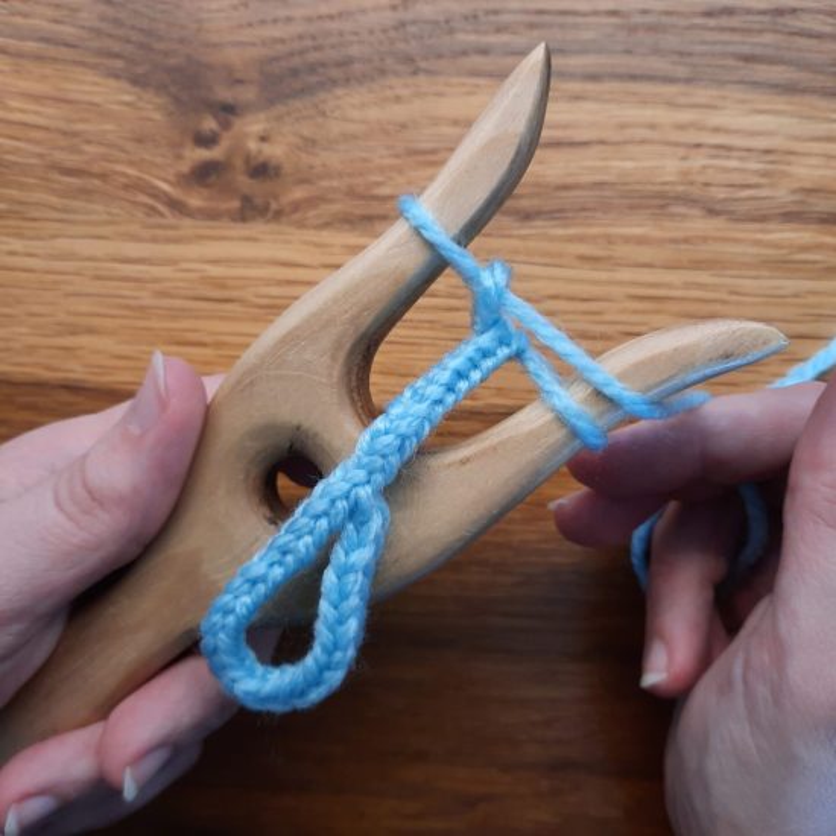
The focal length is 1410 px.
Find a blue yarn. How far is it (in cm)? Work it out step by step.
Location: (374, 470)
Opposite edges: (228, 689), (534, 310)
Size in pixels = sqrt((534 - 228)^2 + (689 - 310)^2) = 487 px
True size: about 9.0 cm
Depth = focal length * true size / size in pixels = 1410 * 9.0 / 487 = 26.1 cm
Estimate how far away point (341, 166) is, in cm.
34.7
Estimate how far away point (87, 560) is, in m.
0.283
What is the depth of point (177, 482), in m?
0.278
